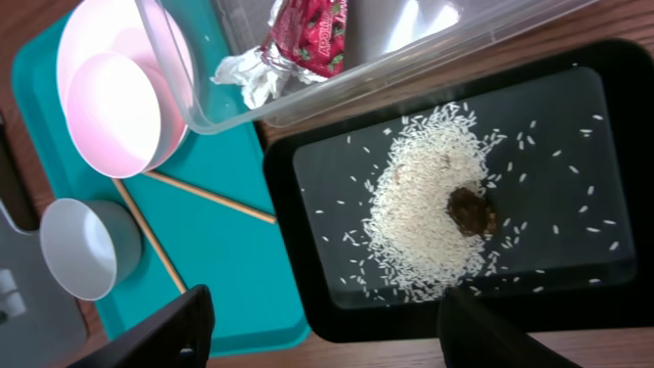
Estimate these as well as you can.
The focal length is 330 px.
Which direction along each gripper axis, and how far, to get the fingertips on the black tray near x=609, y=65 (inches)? 7.5 in to the right / 2.0 in up / 6.4 in forward.
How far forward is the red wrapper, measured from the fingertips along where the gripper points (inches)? 7.7 in.
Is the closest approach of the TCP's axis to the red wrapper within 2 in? No.
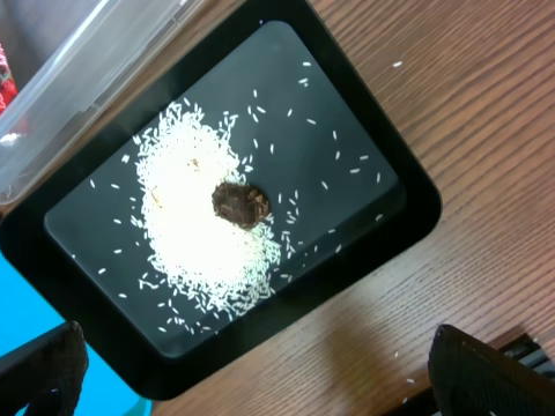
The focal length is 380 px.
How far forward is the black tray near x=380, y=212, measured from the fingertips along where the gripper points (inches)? 7.3 in.
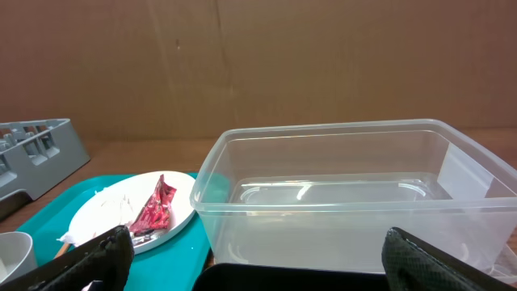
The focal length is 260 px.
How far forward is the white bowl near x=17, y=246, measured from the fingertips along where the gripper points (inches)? 6.5 in.
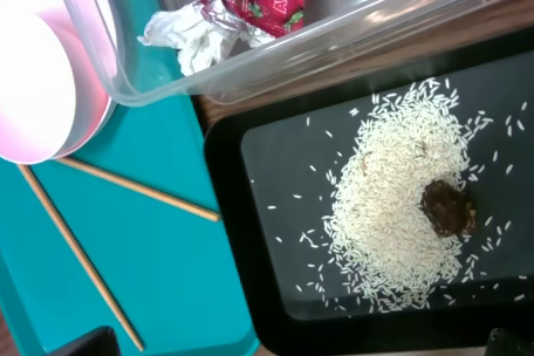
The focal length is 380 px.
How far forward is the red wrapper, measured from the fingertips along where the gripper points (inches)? 6.8 in.
